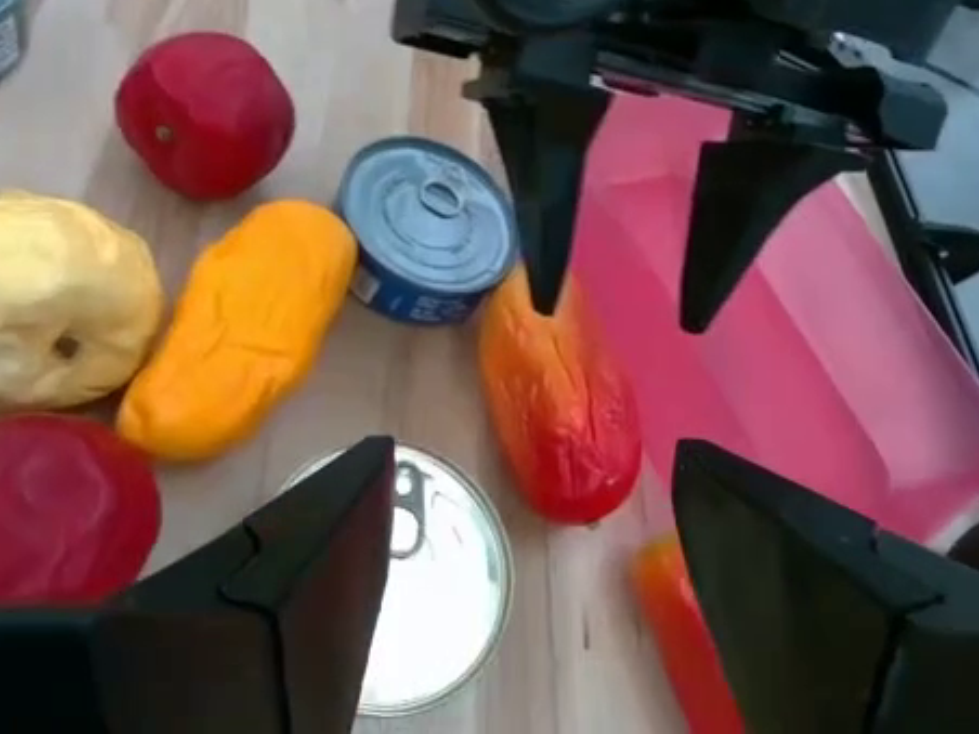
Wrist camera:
Would pushing the yellow fruit near (22,297) toward the red fruit near (204,113) send it rightward in this image? -> yes
Starting at the yellow fruit near (22,297) in the picture, which horizontal direction leads toward the orange fruit near (237,328), left or right? -> right
